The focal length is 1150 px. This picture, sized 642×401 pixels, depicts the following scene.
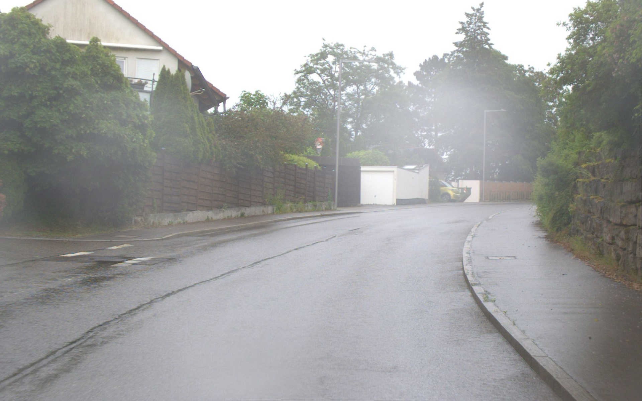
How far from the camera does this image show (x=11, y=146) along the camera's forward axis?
1043 inches

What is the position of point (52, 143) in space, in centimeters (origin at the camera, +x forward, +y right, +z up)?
(2669, -620, 122)

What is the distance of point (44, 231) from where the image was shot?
90.4ft

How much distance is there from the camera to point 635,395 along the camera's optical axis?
26.8 ft

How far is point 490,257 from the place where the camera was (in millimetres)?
22530

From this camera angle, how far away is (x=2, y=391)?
326 inches

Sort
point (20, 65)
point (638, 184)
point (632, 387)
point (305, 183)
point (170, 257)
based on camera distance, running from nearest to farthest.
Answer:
point (632, 387)
point (638, 184)
point (170, 257)
point (20, 65)
point (305, 183)

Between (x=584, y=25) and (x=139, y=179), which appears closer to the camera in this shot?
(x=584, y=25)

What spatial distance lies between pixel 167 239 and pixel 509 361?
62.8 ft

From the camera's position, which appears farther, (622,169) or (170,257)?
(170,257)

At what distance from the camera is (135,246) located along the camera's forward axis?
2596 cm

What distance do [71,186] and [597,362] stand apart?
21.8 metres

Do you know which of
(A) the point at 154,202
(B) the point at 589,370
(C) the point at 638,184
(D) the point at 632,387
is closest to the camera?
(D) the point at 632,387

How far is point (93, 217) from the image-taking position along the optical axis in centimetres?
3053

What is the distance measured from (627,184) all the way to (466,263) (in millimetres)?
3826

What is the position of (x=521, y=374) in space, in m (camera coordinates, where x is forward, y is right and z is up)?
(9.58, 1.70, -1.48)

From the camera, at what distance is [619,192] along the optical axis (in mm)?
19942

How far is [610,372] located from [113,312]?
623cm

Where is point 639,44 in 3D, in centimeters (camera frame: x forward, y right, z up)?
(1525, 427, 201)

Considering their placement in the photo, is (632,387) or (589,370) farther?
(589,370)

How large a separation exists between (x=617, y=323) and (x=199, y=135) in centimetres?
2551

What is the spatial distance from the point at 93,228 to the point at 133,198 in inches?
72.0

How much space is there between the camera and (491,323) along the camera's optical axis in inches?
510
